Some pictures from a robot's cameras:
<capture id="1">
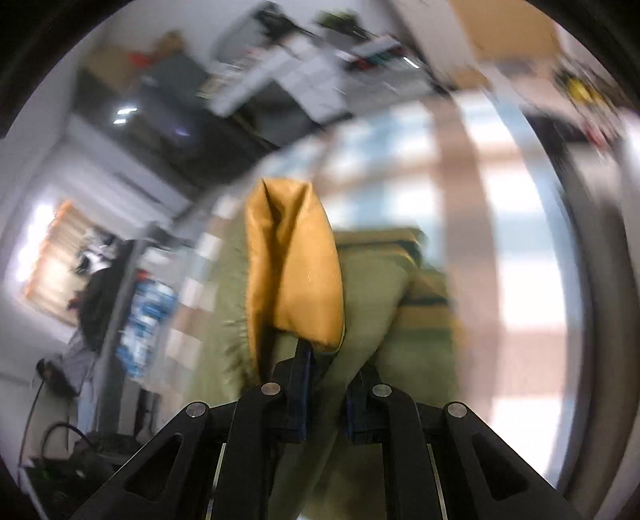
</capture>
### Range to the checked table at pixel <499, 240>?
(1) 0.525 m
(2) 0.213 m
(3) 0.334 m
(2) 0.213 m

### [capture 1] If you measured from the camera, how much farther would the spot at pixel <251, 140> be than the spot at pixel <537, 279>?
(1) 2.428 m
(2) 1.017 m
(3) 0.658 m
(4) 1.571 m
(4) 1.571 m

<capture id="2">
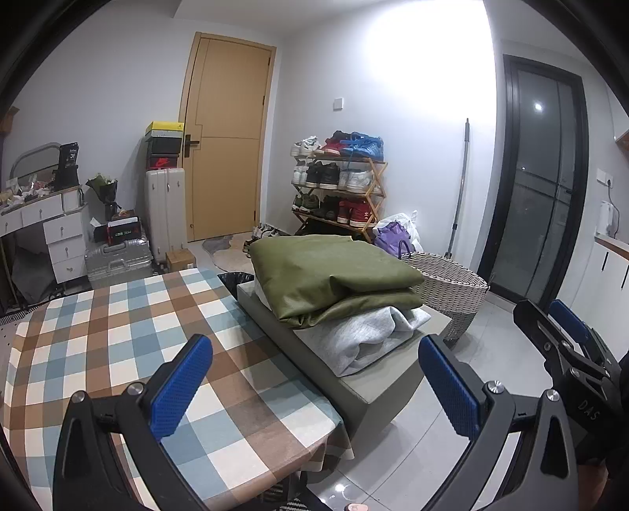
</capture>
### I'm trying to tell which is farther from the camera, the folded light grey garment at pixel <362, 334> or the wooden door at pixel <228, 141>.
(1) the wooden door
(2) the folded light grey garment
(1) the wooden door

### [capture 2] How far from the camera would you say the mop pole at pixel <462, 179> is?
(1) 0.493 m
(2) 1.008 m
(2) 1.008 m

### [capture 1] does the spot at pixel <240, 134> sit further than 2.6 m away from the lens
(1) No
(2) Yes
(1) No

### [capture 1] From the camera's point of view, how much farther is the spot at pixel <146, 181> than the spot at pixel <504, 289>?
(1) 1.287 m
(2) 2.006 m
(2) 2.006 m

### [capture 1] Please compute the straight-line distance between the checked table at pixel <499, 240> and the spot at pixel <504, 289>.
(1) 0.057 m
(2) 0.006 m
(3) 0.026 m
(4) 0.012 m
(1) 0.057 m

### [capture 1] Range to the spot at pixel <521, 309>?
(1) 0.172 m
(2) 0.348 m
(1) 0.172 m

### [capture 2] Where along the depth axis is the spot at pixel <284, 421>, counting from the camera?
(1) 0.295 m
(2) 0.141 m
(1) 0.295 m

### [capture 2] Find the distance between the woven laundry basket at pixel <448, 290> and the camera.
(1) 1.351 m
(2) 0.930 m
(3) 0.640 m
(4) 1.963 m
(2) 0.930 m

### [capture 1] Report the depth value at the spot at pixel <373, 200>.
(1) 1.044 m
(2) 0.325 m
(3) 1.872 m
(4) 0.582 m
(2) 0.325 m

